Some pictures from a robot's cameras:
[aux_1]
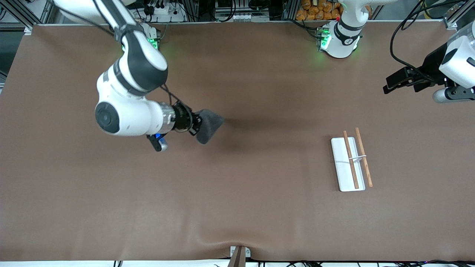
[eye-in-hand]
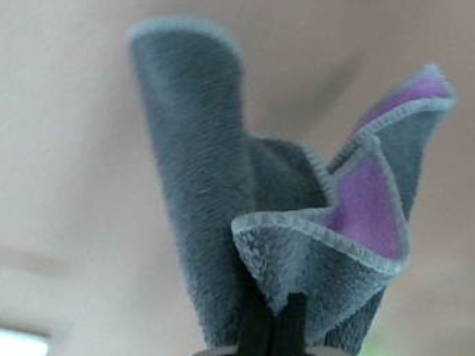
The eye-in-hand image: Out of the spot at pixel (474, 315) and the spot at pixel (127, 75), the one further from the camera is the spot at pixel (474, 315).
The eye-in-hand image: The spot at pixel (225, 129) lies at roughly 6.9 inches from the camera.
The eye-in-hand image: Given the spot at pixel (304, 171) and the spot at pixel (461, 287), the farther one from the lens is the spot at pixel (461, 287).
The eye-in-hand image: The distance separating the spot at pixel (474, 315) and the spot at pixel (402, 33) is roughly 17.8 inches.
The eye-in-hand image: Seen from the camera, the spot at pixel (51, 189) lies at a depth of 20.9 inches.
